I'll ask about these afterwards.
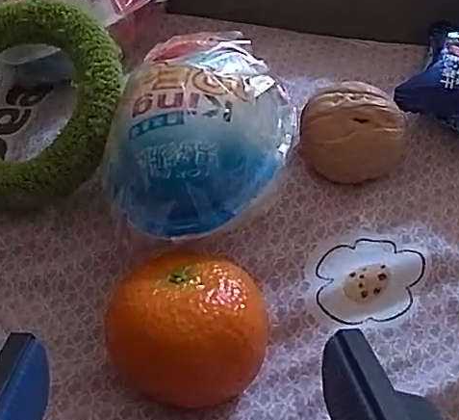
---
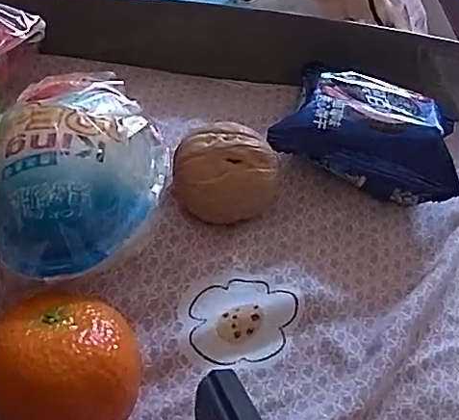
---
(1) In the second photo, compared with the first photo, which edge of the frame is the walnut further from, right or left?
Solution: Right
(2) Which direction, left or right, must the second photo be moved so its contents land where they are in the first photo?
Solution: Right
